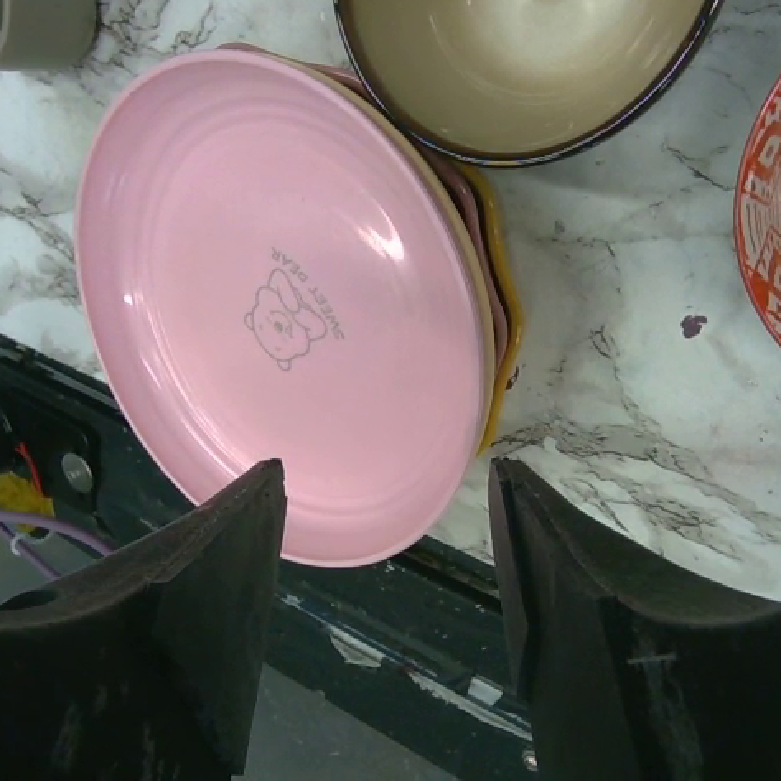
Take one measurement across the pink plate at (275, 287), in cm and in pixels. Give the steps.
Physical span ≈ 19.1 cm
Edges: (147, 75), (413, 541)
Span in pixels = √((413 − 147)² + (541 − 75)²) = 537 px
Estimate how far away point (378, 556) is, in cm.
24.9
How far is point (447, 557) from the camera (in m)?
0.329
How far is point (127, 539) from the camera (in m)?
0.445
